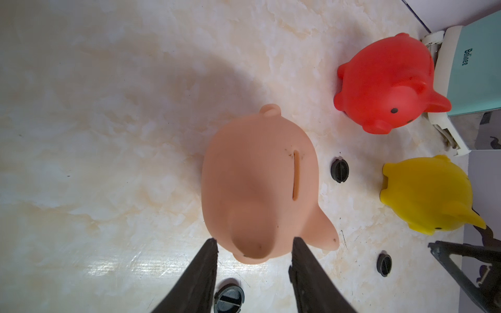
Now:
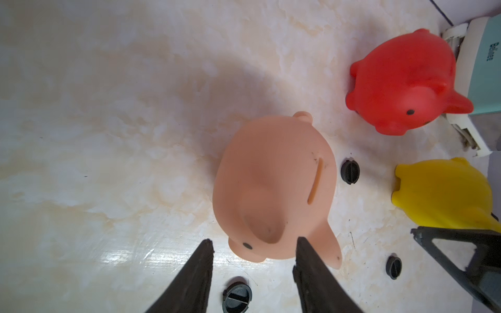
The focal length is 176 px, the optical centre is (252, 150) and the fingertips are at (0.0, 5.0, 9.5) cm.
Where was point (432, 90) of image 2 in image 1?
[413, 90]
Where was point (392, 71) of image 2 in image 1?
[376, 72]
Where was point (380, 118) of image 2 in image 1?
[367, 118]
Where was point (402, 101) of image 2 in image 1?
[386, 100]
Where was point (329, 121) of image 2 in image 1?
[318, 121]
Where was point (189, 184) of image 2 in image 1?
[179, 183]
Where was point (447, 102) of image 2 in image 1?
[428, 101]
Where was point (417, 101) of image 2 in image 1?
[400, 100]
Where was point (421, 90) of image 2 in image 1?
[403, 89]
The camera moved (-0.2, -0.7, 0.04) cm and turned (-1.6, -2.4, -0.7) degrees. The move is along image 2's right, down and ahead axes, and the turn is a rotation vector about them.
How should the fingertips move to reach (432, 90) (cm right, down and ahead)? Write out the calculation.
Same point in image 1: (413, 90)
Lens distortion: small
Corrected for the turn = (413, 90) rotated by (1.6, 2.4, 0.7) degrees = (430, 84)
Disparity in y = 84 − 90 = -6 px, too small to triangulate
Depth ≈ 18.8 cm
Right of the camera ≈ 19.4 cm
Down from the camera ≈ -5.9 cm
Offset = (right, down, depth) − fingertips = (19.4, -5.9, 18.8) − (0.0, 5.0, 9.5) = (19.4, -10.9, 9.3) cm
Would closing now pinch that exact spot? no
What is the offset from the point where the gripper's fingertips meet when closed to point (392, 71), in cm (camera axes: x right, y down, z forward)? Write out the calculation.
Same point in image 1: (376, 72)
Lens distortion: small
Corrected for the turn = (376, 72) rotated by (1.6, 2.4, 0.7) degrees = (390, 65)
Disparity in y = 65 − 71 = -6 px, too small to triangulate
Depth ≈ 20.8 cm
Right of the camera ≈ 16.6 cm
Down from the camera ≈ -8.7 cm
Offset = (right, down, depth) − fingertips = (16.6, -8.7, 20.8) − (0.0, 5.0, 9.5) = (16.6, -13.7, 11.3) cm
Would closing now pinch that exact spot? no
